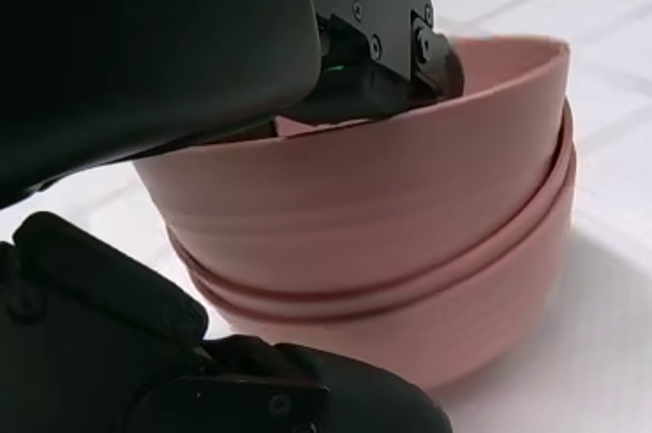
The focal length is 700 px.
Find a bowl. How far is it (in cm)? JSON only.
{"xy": [353, 208], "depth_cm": 15.0}
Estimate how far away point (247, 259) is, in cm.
16.7
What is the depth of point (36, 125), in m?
0.068
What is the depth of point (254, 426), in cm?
10.1
